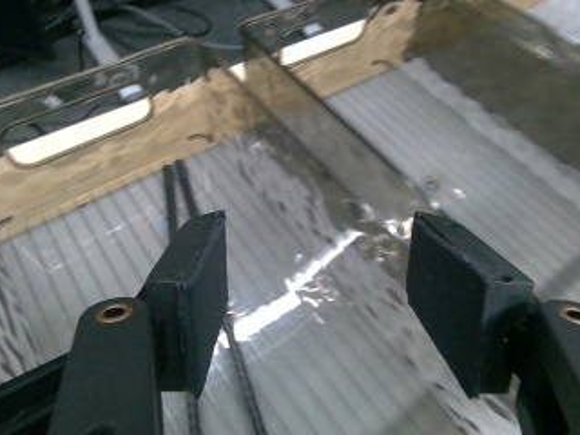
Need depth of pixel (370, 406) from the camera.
roughly 19.5 cm
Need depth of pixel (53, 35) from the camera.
roughly 136.9 cm
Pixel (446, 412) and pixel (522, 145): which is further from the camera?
pixel (522, 145)
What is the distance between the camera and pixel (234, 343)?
roughly 20.6 cm
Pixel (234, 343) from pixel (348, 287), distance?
roughly 6.9 cm
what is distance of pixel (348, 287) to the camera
roughly 21.9 cm
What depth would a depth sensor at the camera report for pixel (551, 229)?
roughly 26.2 cm
